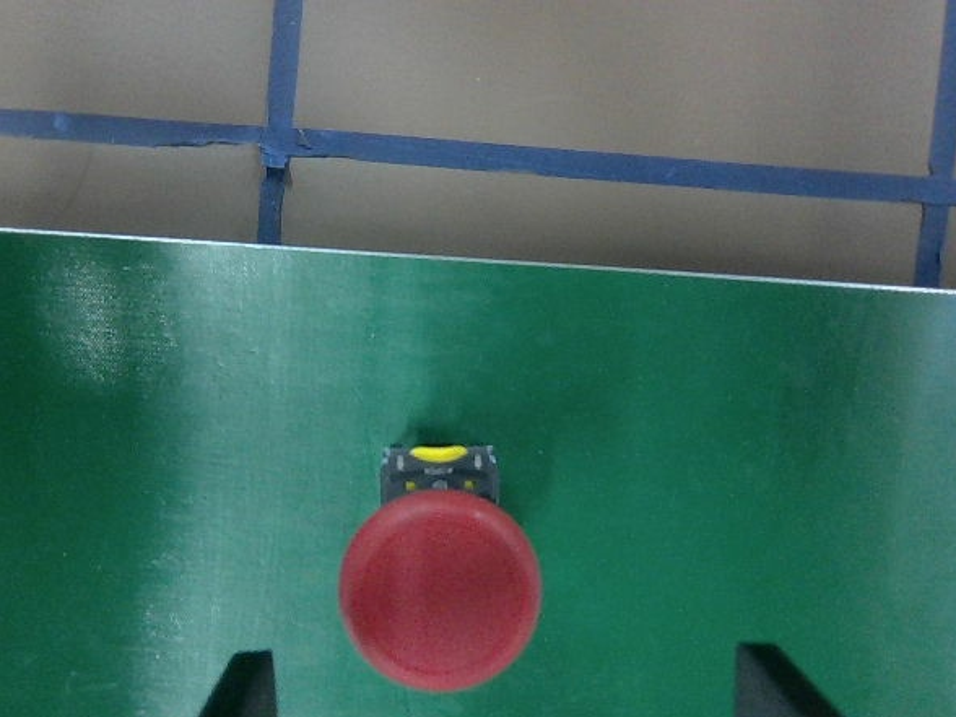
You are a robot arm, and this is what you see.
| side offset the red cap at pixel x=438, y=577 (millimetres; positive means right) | -13 |
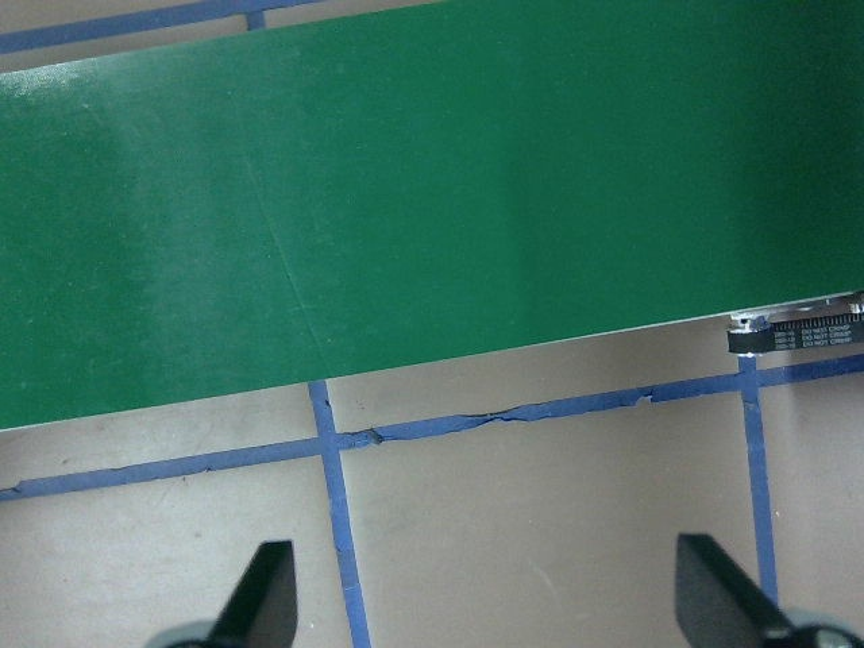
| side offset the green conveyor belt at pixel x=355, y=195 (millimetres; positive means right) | -46 |
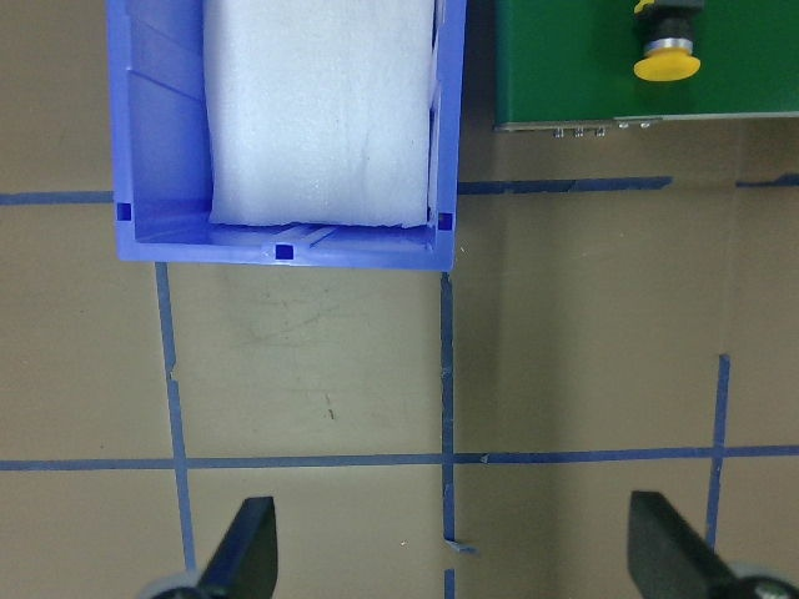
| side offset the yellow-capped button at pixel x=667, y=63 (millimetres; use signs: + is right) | 154 |
